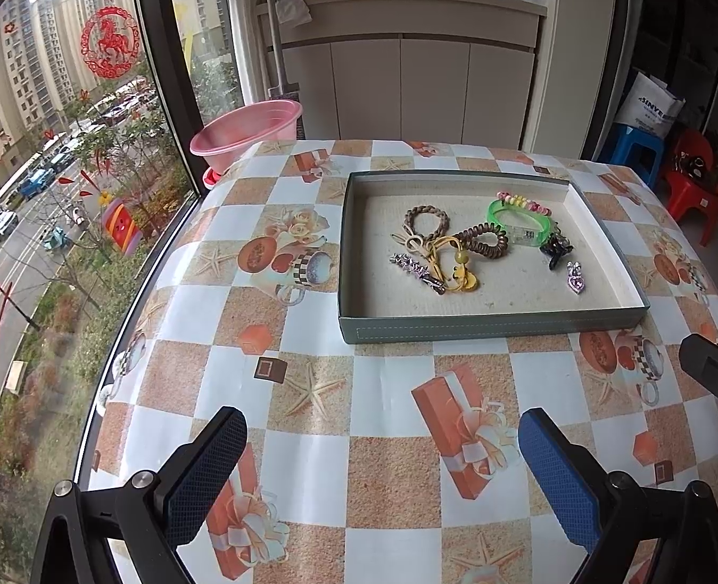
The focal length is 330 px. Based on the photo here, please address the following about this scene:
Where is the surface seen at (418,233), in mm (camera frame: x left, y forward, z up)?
(-62, 341, 63)

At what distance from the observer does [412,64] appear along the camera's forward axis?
113.8 centimetres

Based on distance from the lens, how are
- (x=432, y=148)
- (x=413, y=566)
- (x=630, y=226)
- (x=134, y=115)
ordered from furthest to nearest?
(x=134, y=115) → (x=432, y=148) → (x=630, y=226) → (x=413, y=566)

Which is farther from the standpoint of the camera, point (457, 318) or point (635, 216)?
point (635, 216)

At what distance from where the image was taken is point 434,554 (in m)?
0.16

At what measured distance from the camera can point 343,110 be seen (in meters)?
1.35

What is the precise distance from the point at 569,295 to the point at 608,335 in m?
0.06

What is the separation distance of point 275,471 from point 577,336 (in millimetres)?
276

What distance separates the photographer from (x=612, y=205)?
369 millimetres

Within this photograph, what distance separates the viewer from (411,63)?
1.14m

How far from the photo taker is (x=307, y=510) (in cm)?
18.3

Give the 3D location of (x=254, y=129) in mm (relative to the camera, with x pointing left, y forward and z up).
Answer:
(402, 1094, 618)

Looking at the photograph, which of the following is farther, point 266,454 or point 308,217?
point 308,217

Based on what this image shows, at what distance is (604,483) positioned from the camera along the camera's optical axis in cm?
5.5

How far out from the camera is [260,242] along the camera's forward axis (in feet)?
1.14

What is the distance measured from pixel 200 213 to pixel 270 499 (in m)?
0.36

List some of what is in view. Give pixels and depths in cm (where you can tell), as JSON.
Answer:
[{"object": "braided tie", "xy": [426, 217]}, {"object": "brown coil hair tie", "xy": [487, 238]}, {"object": "shallow grey-green tray", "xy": [490, 326], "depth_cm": 24.1}, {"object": "silver clip", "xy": [415, 270], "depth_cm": 29.6}, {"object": "purple pendant", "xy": [575, 277], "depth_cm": 27.9}, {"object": "green bracelet", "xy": [519, 217]}]
